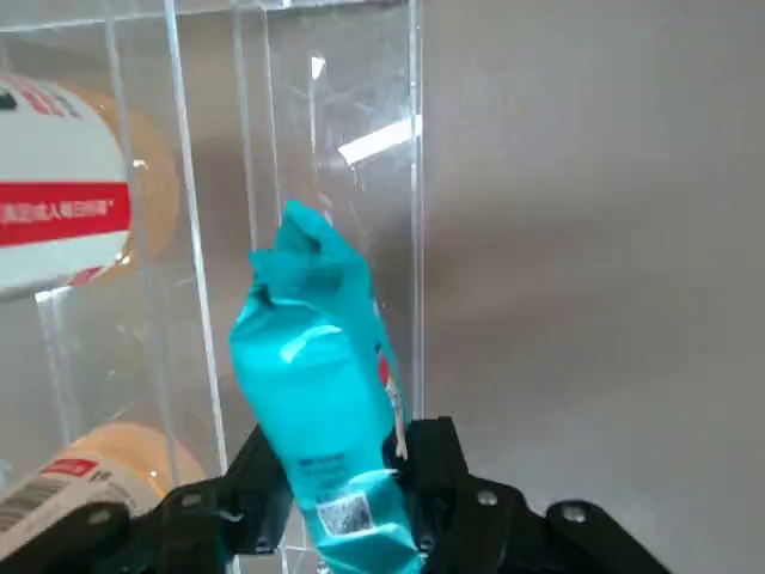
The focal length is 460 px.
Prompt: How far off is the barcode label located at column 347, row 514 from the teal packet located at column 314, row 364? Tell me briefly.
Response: approx 0.042 meters

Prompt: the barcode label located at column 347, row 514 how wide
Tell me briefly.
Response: I'd say 0.012 meters.

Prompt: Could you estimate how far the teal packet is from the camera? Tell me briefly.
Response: 0.097 meters.

